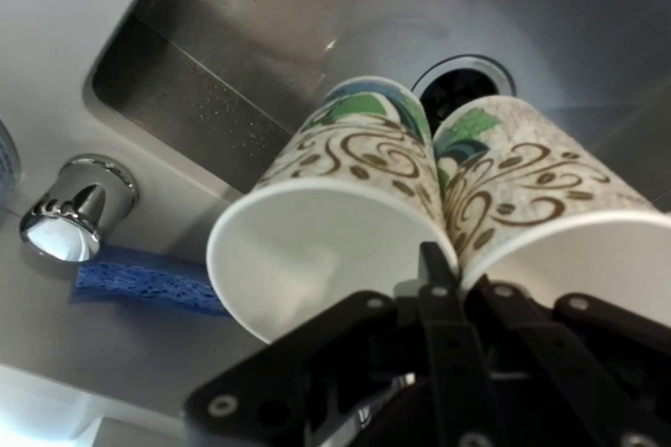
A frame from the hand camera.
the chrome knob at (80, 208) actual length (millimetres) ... 68
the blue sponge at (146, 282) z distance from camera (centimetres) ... 28.3
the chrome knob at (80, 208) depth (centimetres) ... 25.5
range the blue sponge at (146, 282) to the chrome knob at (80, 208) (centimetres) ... 5.8
